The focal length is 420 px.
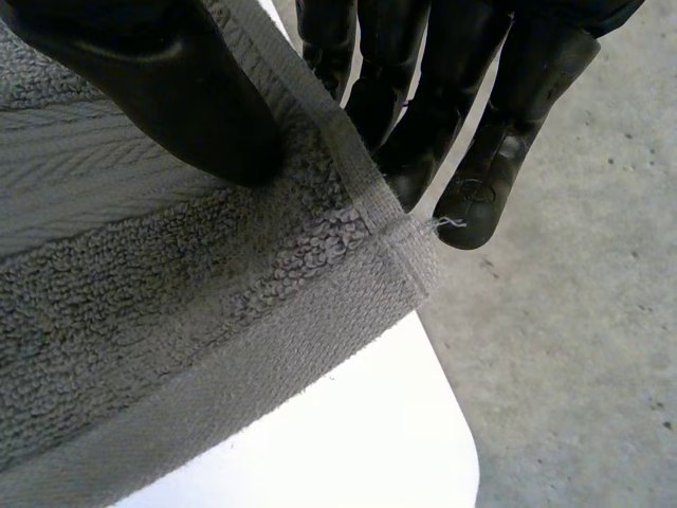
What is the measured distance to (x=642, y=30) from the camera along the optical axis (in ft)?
1.273

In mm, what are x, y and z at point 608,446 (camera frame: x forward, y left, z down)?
(474, -314, 225)

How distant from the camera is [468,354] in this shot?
0.524m

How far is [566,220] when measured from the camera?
1.466 feet

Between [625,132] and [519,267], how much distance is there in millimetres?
170

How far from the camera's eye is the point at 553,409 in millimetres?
492

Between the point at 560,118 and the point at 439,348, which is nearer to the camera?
the point at 560,118

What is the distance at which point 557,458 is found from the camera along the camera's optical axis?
501 millimetres

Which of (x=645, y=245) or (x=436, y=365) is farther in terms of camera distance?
(x=436, y=365)

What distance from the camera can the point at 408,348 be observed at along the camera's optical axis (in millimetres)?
493

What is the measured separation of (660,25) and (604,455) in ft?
1.492

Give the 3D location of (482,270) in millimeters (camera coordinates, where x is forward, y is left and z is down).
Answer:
(496, -176, 24)

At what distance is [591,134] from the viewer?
0.421 metres

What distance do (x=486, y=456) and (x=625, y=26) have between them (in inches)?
20.06

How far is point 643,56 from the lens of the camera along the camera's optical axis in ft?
1.284

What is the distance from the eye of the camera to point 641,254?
42.3 centimetres

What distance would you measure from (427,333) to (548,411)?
0.166 metres

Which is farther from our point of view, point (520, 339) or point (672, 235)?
point (520, 339)

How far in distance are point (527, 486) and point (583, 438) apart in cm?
10.1

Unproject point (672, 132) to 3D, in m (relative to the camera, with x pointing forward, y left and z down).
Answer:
(0.393, -0.321, -0.112)

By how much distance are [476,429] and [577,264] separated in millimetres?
248
